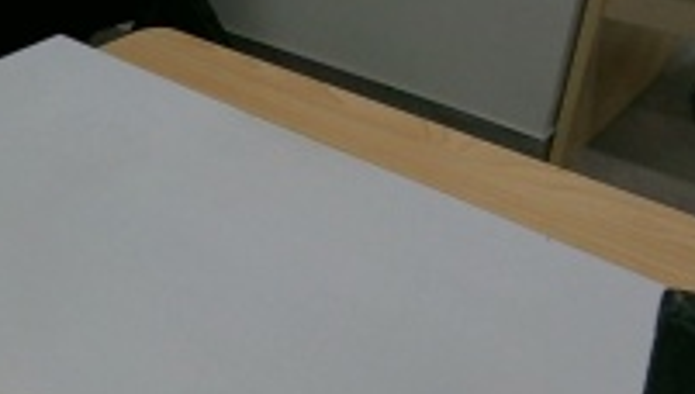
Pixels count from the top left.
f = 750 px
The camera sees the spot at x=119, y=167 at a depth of 43 centimetres.
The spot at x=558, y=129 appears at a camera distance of 153 centimetres.
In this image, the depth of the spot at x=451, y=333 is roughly 33 centimetres.
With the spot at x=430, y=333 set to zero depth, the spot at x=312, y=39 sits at 135 centimetres.
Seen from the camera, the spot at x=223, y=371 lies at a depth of 30 centimetres.
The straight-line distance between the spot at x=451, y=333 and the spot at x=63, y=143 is 26 centimetres.
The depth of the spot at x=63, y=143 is 45 centimetres.
